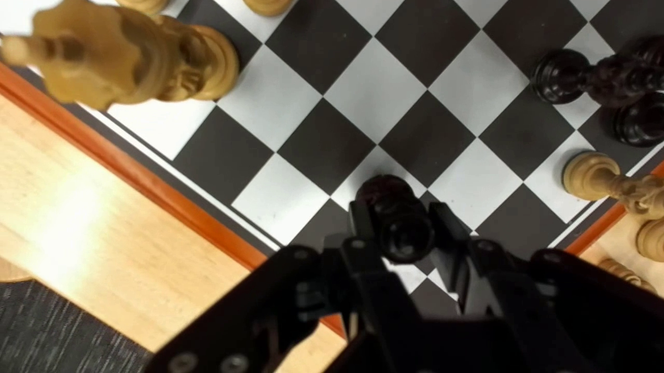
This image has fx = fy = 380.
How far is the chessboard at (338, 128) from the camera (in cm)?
20.9
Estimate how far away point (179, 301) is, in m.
0.255
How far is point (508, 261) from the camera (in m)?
0.119
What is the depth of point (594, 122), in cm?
21.3
